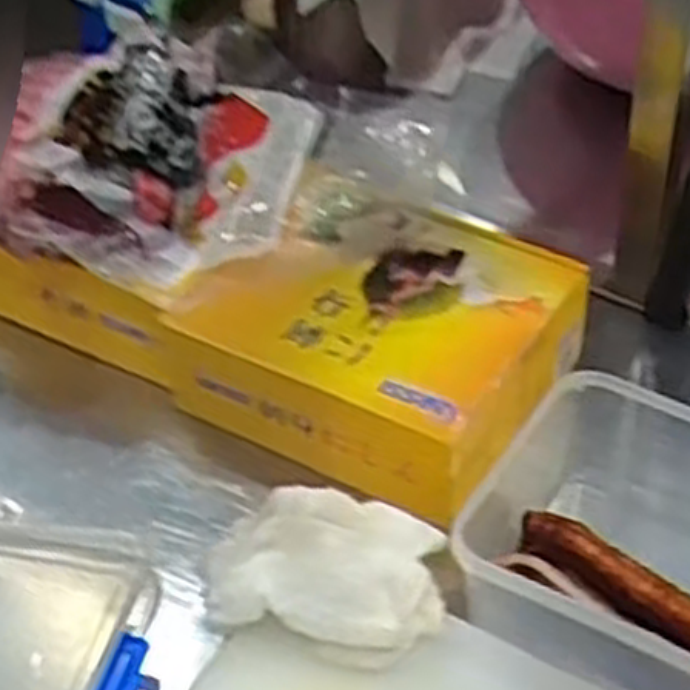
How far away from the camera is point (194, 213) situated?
769 millimetres

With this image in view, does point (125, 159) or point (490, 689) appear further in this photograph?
point (125, 159)

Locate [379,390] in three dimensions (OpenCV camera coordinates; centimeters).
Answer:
(2.0, 2.6, 66.6)

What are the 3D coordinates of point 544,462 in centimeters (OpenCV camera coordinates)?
(12.0, 7.1, 69.9)

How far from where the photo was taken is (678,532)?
2.238 ft

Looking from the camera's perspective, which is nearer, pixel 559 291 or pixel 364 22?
pixel 559 291

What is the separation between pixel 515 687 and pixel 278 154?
0.40 m

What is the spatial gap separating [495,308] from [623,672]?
23.0 cm

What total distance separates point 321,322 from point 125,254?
0.422 ft

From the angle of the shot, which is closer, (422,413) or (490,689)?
(490,689)

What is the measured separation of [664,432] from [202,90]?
0.36 metres

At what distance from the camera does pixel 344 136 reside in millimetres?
832

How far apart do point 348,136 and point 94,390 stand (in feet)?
0.81

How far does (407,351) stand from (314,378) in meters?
0.06

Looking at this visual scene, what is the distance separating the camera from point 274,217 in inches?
30.37

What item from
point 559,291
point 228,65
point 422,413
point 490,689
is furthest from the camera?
point 228,65

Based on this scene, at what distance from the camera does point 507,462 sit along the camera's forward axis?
2.305 ft

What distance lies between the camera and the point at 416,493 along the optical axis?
68.4cm

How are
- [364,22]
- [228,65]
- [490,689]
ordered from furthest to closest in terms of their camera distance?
[364,22]
[228,65]
[490,689]

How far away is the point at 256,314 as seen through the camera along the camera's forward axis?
0.71 meters

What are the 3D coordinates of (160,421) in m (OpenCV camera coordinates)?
(-0.121, 0.051, 0.792)

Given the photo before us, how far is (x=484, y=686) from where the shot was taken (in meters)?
0.57

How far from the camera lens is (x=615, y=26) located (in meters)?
0.87
